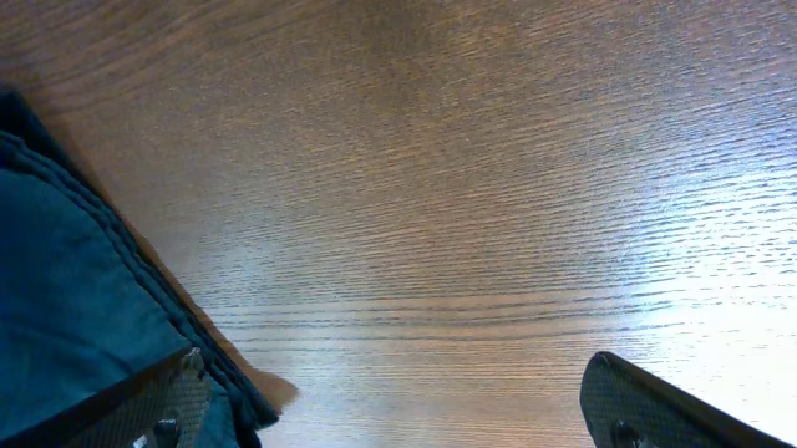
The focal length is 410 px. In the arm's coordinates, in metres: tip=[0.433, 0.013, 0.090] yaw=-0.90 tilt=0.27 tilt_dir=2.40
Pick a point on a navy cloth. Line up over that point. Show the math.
Navy cloth: pixel (97, 319)
Where the gripper would land: (454, 204)
Gap right in the picture ≈ -0.233 m
Gap up in the picture ≈ -0.109 m
Picture right, in the arm's axes = (cos(yaw), sin(yaw)) = (cos(-0.90), sin(-0.90)) = (0.622, -0.783)
Picture up, in the arm's axes = (-sin(yaw), cos(yaw)) = (0.783, 0.622)
Move = gap right × picture right + gap up × picture up = -0.233 × (0.622, -0.783) + (-0.109) × (0.783, 0.622) = (-0.230, 0.115) m
Target = tip + move = (0.433, 0.013) + (-0.230, 0.115) = (0.203, 0.128) m
Length of the move = √((-0.230)² + 0.115²) = 0.257 m
Lined up to begin with (within 0.02 m)? 0.257 ≥ 0.02, so no
